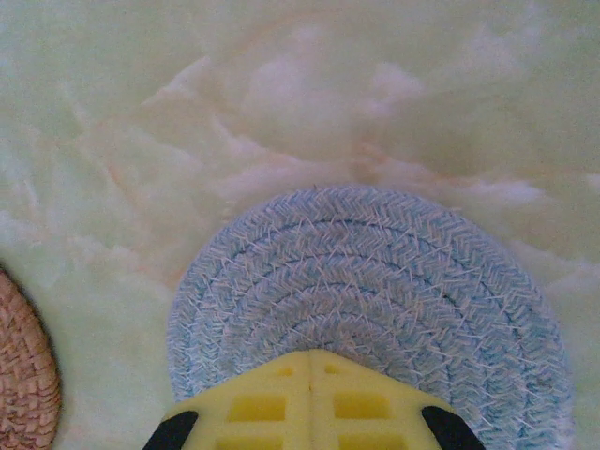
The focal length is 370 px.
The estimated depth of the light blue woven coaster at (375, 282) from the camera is 4 in.
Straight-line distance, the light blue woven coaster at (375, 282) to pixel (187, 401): 2 in.
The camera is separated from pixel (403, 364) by 4 in.
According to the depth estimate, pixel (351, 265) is 4 in from the camera.
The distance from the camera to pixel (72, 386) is 5 in.
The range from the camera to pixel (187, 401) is 3 in.
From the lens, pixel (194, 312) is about 4 in away.
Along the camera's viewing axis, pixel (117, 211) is 4 in out.
